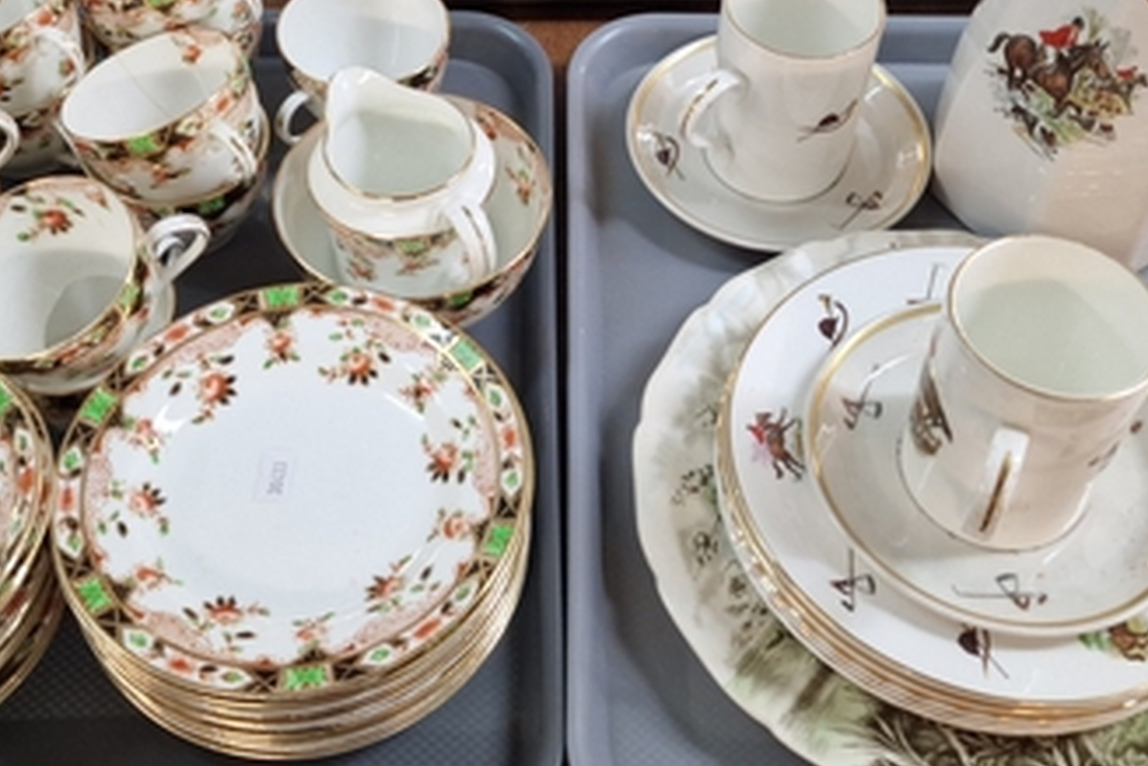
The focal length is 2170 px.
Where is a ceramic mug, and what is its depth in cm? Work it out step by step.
Pixel: (1030, 389)
Edge pixels: (960, 536), (1090, 246)
Size in the image = √((1090 − 960)² + (536 − 246)²) = 318 px
Actual size ≈ 11.4 cm
Distance = focal length × actual size / size in the image = 2170 × 11.4 / 318 = 77.8 cm
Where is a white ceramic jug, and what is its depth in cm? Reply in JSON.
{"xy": [1146, 19], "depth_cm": 81.4}
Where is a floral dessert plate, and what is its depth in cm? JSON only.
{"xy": [901, 736], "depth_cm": 78.2}
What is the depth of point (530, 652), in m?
0.832
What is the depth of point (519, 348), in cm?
91.4
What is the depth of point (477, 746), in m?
0.814
